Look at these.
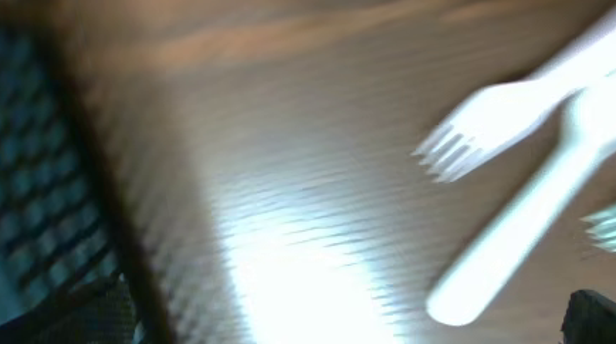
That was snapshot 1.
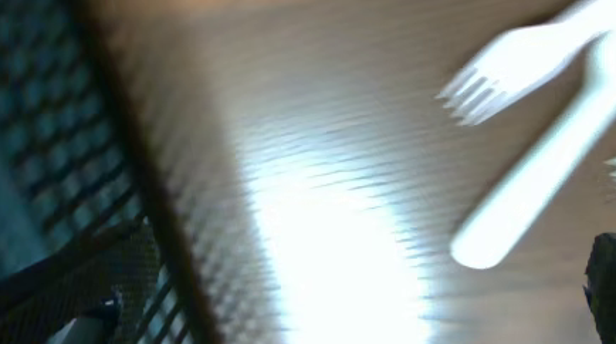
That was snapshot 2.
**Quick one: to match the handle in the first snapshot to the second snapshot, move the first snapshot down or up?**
Up.

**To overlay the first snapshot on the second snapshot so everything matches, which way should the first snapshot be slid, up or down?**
Up.

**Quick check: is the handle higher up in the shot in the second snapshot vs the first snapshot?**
Yes.

